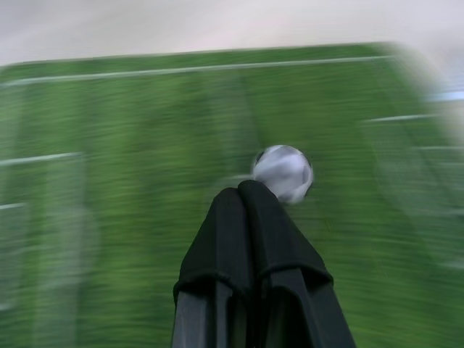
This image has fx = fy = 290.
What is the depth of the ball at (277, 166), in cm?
12.3
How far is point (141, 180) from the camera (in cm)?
12.2
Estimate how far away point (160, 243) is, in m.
0.109
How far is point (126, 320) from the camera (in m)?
0.096
